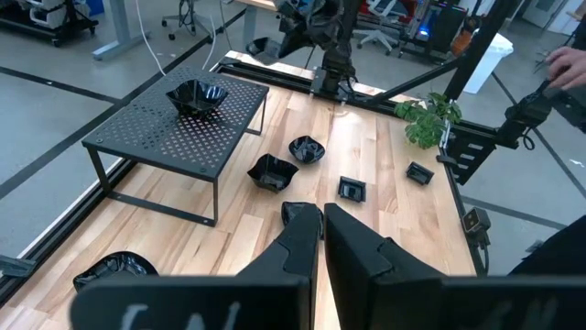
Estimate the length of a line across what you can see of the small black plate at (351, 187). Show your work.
Actual size ≈ 5.9 cm
Edges: (339, 186), (364, 193)
Size in pixels = √((364 - 339)² + (193 - 186)²) = 26 px
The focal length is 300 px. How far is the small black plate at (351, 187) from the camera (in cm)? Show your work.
Distance from the camera = focal length × actual size / size in pixels = 300 × 5.9 / 26 = 68.1 cm
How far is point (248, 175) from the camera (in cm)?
64.8
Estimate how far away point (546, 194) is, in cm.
230.2
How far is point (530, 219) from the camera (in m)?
2.05
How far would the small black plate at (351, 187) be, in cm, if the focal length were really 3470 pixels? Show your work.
Distance from the camera = focal length × actual size / size in pixels = 3470 × 5.9 / 26 = 787.4 cm
